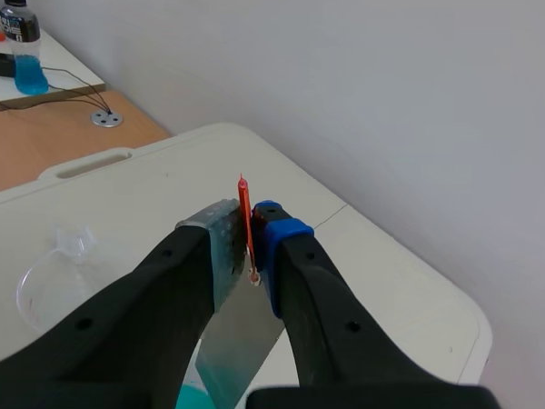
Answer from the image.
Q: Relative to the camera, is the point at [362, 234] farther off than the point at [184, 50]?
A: no
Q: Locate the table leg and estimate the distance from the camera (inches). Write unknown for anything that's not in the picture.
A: unknown
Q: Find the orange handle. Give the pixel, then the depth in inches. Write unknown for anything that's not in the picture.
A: [246, 222], 5.0 inches
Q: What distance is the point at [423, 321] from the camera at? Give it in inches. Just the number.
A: 18.5
